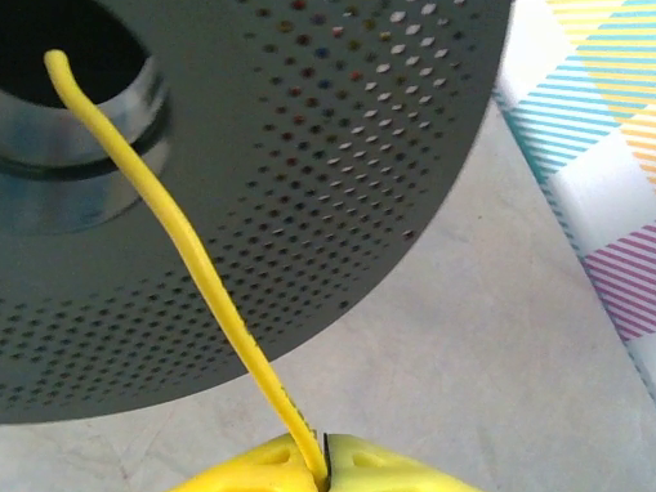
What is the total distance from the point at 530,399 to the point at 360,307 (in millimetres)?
156

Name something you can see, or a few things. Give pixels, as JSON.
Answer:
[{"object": "single yellow cable", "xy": [205, 283]}]

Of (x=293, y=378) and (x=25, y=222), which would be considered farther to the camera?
(x=293, y=378)

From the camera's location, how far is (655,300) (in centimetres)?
44.7

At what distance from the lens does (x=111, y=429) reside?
0.928ft

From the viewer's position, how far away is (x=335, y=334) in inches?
14.15

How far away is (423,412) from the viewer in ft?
1.174

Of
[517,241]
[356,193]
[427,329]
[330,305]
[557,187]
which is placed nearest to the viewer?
[356,193]

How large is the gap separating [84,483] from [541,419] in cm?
32.6

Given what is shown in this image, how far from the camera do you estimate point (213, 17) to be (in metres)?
0.086

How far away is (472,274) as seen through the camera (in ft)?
1.406

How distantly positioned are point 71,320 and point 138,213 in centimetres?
3.7

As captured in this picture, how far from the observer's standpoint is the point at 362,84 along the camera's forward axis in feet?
0.345

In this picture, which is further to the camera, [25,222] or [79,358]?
[79,358]

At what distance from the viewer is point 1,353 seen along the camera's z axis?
0.122 m

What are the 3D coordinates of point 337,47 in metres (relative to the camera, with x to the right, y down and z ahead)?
(0.002, -0.038, 0.097)

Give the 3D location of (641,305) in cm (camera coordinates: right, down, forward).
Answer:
(28.1, 5.4, 45.7)

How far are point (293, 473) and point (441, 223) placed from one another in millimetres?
384
